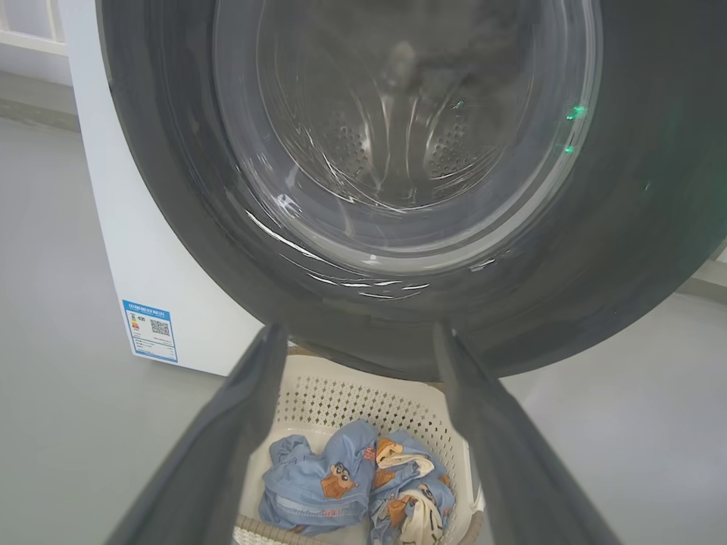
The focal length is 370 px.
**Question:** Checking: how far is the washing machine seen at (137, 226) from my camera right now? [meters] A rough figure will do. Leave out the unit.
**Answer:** 0.44

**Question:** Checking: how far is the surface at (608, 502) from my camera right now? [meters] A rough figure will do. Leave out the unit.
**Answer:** 0.56

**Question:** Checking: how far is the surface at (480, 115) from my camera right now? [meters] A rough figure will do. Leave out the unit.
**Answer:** 0.37

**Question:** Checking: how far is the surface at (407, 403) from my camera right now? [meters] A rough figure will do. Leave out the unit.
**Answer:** 0.53

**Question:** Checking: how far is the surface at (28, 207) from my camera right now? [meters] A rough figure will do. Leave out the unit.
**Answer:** 0.88

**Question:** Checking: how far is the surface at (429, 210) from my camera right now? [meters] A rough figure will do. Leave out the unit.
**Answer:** 0.42

